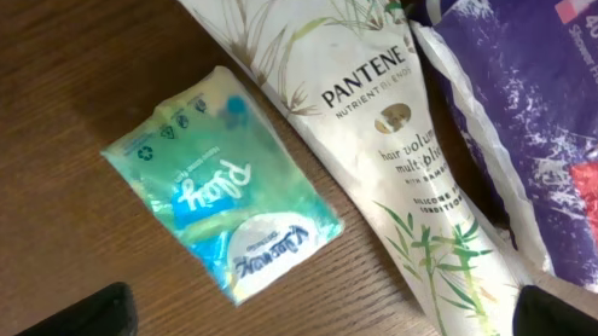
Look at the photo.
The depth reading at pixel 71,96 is 5.9 in.
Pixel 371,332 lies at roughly 7.7 in from the camera.
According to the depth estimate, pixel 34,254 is 6.4 in from the camera.
